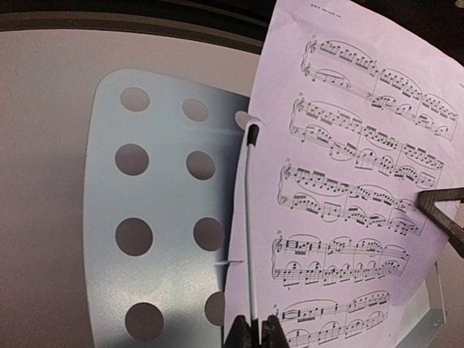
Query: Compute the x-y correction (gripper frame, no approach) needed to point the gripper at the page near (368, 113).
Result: right by 9 centimetres, up by 7 centimetres
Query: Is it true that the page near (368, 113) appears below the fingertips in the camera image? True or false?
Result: false
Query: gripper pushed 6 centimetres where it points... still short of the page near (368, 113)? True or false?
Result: true
